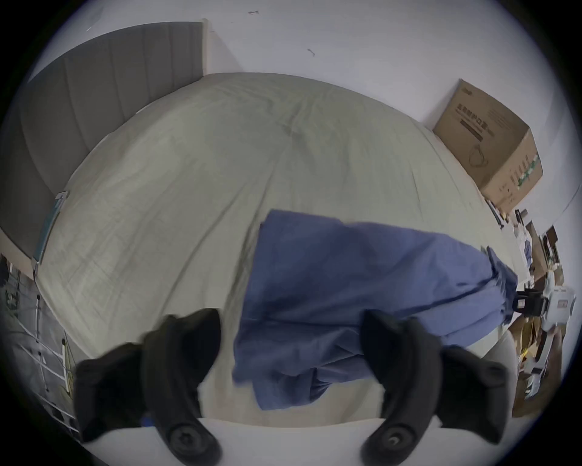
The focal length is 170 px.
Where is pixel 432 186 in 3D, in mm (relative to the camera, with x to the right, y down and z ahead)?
(324, -108, 298)

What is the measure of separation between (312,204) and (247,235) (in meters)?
0.084

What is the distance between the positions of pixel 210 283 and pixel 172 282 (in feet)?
0.125

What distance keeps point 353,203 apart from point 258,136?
19.0cm

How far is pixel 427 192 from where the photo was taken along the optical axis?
0.277m

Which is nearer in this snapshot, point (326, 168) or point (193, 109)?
point (326, 168)

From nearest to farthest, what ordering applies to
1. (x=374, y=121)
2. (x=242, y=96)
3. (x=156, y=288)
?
1. (x=156, y=288)
2. (x=242, y=96)
3. (x=374, y=121)

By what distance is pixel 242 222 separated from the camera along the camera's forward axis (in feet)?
0.559

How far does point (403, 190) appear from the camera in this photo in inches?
10.11

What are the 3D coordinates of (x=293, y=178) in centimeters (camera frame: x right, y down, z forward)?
(0.3, -7.1, 21.6)

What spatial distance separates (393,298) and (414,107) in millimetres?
1232

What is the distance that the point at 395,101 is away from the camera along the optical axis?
27.83 inches

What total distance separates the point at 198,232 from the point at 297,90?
23.82 inches

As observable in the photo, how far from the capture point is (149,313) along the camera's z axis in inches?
4.27

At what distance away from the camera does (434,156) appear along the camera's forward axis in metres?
0.430

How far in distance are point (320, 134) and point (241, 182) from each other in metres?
0.198

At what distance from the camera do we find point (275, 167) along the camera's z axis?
221 millimetres

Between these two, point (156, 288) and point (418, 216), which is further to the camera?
point (418, 216)

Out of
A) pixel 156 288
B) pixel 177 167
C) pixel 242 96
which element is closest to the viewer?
pixel 156 288

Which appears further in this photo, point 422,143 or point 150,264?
point 422,143

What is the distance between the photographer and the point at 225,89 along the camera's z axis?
409 millimetres

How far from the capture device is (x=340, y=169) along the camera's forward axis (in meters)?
0.246

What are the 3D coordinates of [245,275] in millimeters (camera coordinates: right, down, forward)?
(-40, 36, 144)
